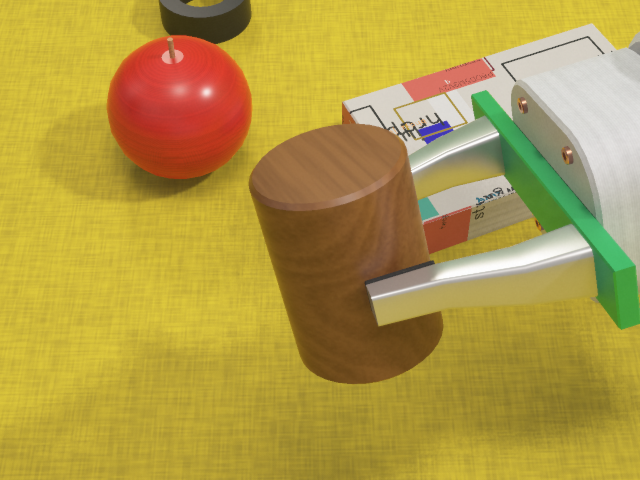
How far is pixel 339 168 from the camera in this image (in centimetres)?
30.0

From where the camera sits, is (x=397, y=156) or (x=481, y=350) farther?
(x=481, y=350)

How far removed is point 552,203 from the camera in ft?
1.010

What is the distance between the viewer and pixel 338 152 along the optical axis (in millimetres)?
308

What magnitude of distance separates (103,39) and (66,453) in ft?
0.830

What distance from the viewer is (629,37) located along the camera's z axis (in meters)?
0.605

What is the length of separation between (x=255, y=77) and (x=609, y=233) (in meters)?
0.324

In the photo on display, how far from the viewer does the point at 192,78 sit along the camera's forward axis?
1.638 feet

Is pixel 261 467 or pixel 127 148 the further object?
pixel 127 148

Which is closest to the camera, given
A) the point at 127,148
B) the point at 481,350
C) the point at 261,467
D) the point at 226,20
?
the point at 261,467

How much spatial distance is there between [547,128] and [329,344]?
0.086m

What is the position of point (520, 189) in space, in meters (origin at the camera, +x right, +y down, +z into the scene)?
(0.061, -0.015, 0.339)

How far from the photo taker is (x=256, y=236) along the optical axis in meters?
0.519

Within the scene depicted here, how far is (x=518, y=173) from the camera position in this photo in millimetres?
335

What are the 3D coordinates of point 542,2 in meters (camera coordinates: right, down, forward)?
(0.124, -0.132, 0.625)

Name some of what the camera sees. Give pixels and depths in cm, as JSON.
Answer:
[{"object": "cylinder", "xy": [341, 242], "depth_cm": 29.3}]

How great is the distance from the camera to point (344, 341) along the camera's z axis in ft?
1.022

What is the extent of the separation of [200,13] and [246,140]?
3.24 inches
